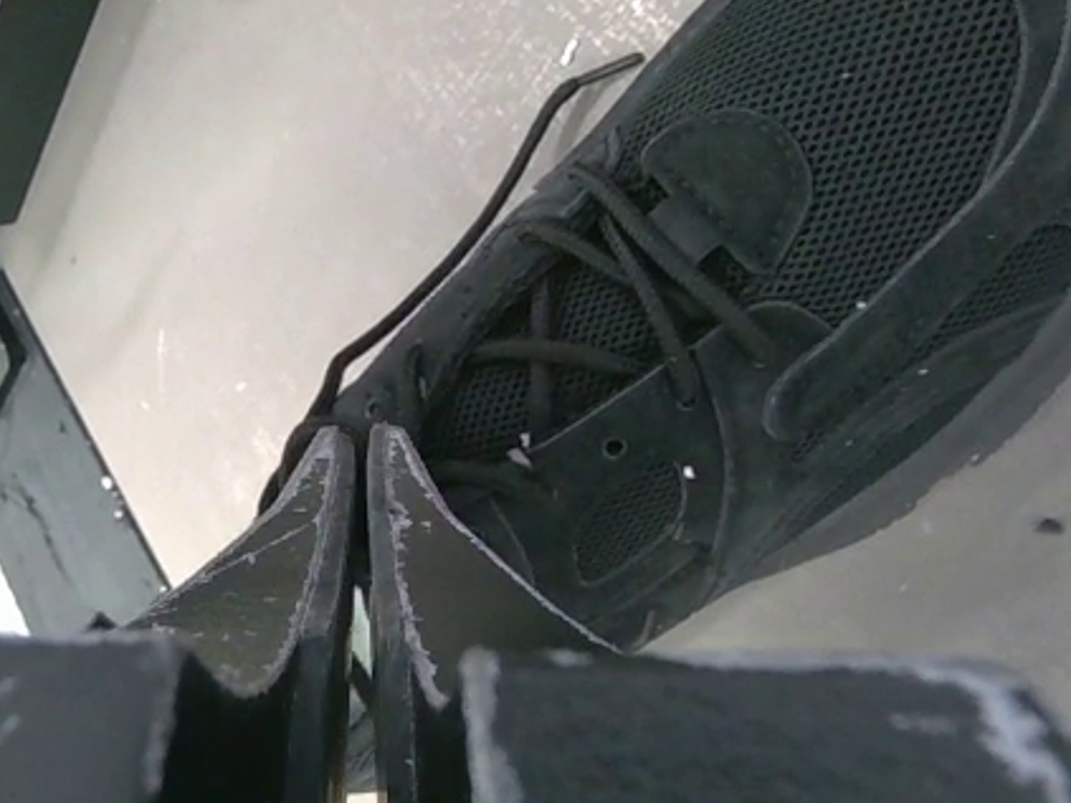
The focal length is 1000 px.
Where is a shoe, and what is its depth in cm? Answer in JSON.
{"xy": [836, 241], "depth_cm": 16.6}
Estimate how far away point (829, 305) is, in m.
0.17
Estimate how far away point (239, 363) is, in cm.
37.9
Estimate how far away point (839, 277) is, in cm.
16.9
